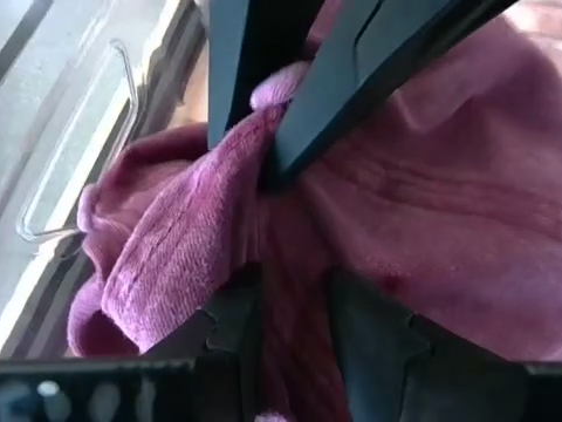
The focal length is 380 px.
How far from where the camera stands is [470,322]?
0.11 metres

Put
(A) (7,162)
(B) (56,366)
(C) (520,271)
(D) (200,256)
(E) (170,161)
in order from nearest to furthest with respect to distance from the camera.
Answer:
(B) (56,366) → (D) (200,256) → (C) (520,271) → (E) (170,161) → (A) (7,162)

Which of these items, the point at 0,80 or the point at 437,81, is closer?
the point at 437,81

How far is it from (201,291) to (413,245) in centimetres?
5.9

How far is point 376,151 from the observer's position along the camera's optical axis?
0.372 ft

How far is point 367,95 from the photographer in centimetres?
7.8

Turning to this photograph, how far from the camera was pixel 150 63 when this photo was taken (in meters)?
0.23

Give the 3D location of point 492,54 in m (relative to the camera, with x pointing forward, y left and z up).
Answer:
(0.124, -0.068, 0.050)

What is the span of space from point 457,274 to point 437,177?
2.9 cm

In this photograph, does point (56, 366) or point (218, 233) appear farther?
point (218, 233)

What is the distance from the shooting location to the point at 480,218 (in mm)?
110

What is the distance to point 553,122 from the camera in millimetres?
122

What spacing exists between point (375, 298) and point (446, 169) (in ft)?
0.17

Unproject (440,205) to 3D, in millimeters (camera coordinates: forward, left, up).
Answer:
(111, -46, 1)

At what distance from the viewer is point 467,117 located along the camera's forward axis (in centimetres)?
12.1

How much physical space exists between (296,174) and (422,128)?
0.157 ft

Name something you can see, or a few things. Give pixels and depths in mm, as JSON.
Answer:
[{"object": "purple hat", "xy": [449, 211], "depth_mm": 111}]

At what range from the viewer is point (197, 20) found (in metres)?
0.25
